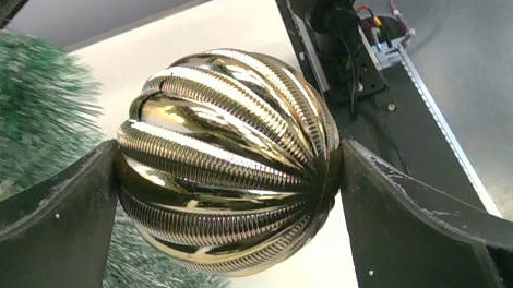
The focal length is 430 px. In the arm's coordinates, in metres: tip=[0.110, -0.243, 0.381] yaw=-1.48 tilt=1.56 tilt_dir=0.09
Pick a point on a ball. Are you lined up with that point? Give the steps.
Ball: at (229, 141)
Where the gripper would land if lowered straight down: (232, 150)
Gap right in the picture ≈ 0.008 m
Gap up in the picture ≈ -0.014 m (measured parallel to the ground, though from here the point appears above the landing spot)
Picture right, in the arm's axes = (cos(yaw), sin(yaw)) = (cos(-1.48), sin(-1.48)) = (0.091, -0.996)
Picture up, in the arm's axes = (-sin(yaw), cos(yaw)) = (0.996, 0.091)
Move = gap right * picture right + gap up * picture up = 0.008 * (0.091, -0.996) + (-0.014) * (0.996, 0.091) = (-0.013, -0.009) m
New position = tip + move = (0.110, -0.243) + (-0.013, -0.009) = (0.097, -0.252) m
Length of the move = sqrt((-0.013)^2 + (-0.009)^2) = 0.016 m
Lined up (within 0.02 m)? 0.016 < 0.02, so yes
